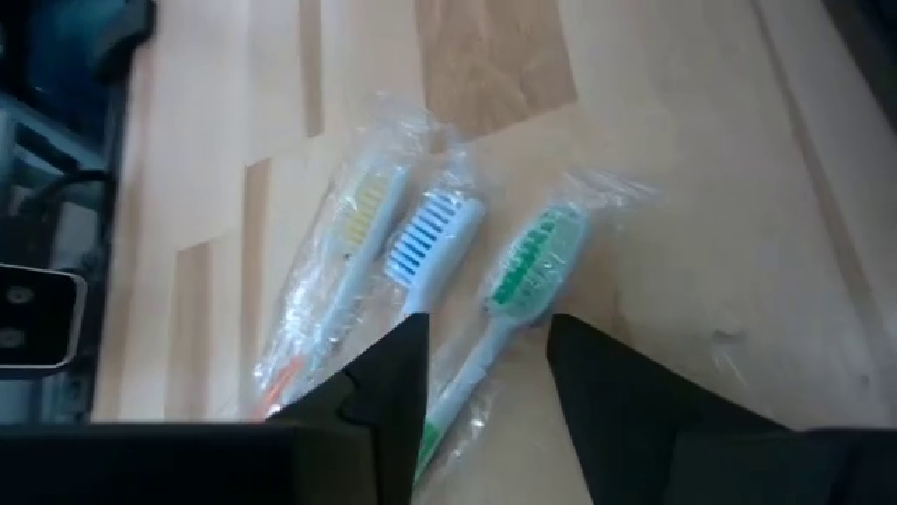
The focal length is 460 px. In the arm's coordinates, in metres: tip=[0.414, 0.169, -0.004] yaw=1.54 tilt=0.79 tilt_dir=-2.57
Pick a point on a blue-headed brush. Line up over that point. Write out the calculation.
Blue-headed brush: at (429, 241)
Where the gripper would land: (502, 333)
Gap right in the picture ≈ -0.021 m
Gap up in the picture ≈ 0.026 m
Picture right, in the arm's axes = (cos(yaw), sin(yaw)) = (cos(1.54), sin(1.54)) = (0.031, 1.000)
Picture up, in the arm's axes = (-sin(yaw), cos(yaw)) = (-1.000, 0.031)
Move = gap right · picture right + gap up · picture up = -0.021 · (0.031, 1.000) + 0.026 · (-1.000, 0.031) = (-0.027, -0.020) m
Goal = tip + move = (0.414, 0.169) + (-0.027, -0.020) = (0.387, 0.149) m
Distance to move = √((-0.027)² + (-0.020)²) = 0.034 m
Lined up already (within 0.02 m)? 0.034 ≥ 0.02, so no
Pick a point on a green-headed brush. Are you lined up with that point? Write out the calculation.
Green-headed brush: at (533, 260)
Where the gripper would land: (502, 333)
Gap right in the picture ≈ 0.009 m
Gap up in the picture ≈ 0.017 m
Picture right, in the arm's axes = (cos(yaw), sin(yaw)) = (cos(1.54), sin(1.54)) = (0.031, 1.000)
Picture up, in the arm's axes = (-sin(yaw), cos(yaw)) = (-1.000, 0.031)
Move = gap right · picture right + gap up · picture up = 0.009 · (0.031, 1.000) + 0.017 · (-1.000, 0.031) = (-0.017, 0.010) m
Goal = tip + move = (0.414, 0.169) + (-0.017, 0.010) = (0.397, 0.179) m
Distance to move = √((-0.017)² + 0.010²) = 0.01972 m
Lined up (within 0.02 m)? 0.01972 < 0.02, so yes
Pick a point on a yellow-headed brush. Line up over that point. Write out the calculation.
Yellow-headed brush: at (359, 230)
Where the gripper would land: (502, 333)
Gap right in the picture ≈ -0.050 m
Gap up in the picture ≈ 0.035 m
Picture right, in the arm's axes = (cos(yaw), sin(yaw)) = (cos(1.54), sin(1.54)) = (0.031, 1.000)
Picture up, in the arm's axes = (-sin(yaw), cos(yaw)) = (-1.000, 0.031)
Move = gap right · picture right + gap up · picture up = -0.050 · (0.031, 1.000) + 0.035 · (-1.000, 0.031) = (-0.037, -0.049) m
Goal = tip + move = (0.414, 0.169) + (-0.037, -0.049) = (0.377, 0.120) m
Distance to move = √((-0.037)² + (-0.049)²) = 0.061 m
Lined up already (within 0.02 m)? 0.061 ≥ 0.02, so no
